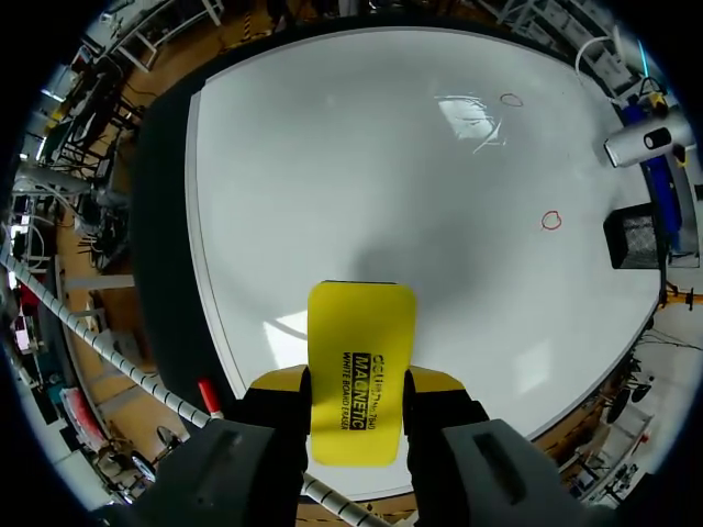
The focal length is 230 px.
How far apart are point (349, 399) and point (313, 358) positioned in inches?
0.98

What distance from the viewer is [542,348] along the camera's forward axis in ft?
0.580

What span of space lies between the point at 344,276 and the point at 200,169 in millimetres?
190

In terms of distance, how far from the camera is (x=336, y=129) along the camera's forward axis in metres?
0.183

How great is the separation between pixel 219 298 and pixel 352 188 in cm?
15.4

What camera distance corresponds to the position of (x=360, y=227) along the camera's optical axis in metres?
0.182

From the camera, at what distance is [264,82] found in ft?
0.608

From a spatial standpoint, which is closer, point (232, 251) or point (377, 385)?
point (377, 385)

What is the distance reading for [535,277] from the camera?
178mm

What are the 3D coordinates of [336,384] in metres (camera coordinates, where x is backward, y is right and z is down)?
(-0.092, -0.009, 0.051)

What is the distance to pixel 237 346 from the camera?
0.184 metres

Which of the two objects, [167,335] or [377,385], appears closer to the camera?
[377,385]

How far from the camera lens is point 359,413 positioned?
3.59 inches

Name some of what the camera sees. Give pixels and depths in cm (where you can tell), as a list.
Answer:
- whiteboard [386,165]: 18.1 cm
- pen cup [636,236]
- eraser [360,363]: 9.3 cm

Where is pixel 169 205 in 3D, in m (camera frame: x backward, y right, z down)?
(-0.188, -0.209, -0.070)

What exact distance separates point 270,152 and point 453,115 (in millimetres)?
181

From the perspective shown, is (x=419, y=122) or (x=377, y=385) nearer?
(x=377, y=385)

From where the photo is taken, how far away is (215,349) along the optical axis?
18.6 cm
